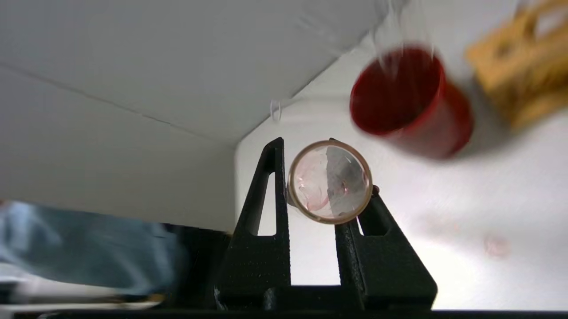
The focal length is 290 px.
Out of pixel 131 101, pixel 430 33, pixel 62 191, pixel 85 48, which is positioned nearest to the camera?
pixel 430 33

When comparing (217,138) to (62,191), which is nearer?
(217,138)

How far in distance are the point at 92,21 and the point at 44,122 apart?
0.241m

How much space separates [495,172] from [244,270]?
0.833 ft

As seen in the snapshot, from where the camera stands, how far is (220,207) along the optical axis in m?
0.848

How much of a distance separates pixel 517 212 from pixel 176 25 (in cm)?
41.0

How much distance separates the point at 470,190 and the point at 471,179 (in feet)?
0.033

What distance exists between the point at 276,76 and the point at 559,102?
0.332 m

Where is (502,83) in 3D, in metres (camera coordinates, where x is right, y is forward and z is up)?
(0.140, 0.179, 0.046)

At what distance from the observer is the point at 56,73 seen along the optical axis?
0.407 meters

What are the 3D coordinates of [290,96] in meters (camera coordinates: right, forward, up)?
(0.017, 0.489, 0.104)

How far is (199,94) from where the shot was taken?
1.532ft

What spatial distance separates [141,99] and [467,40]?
17.86 inches

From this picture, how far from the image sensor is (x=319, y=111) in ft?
1.408

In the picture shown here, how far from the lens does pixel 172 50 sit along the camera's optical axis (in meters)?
0.395

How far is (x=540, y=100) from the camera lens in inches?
8.65

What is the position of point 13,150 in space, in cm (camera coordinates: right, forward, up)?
(-50.6, 53.6, 1.3)

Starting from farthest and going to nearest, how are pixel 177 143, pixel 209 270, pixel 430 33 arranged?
pixel 209 270, pixel 177 143, pixel 430 33

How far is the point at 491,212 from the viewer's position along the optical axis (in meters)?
0.234

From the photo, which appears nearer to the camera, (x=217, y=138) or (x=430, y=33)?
(x=430, y=33)

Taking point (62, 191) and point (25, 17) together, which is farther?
point (62, 191)

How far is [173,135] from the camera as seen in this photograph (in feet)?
1.800

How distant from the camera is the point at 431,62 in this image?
21.7cm
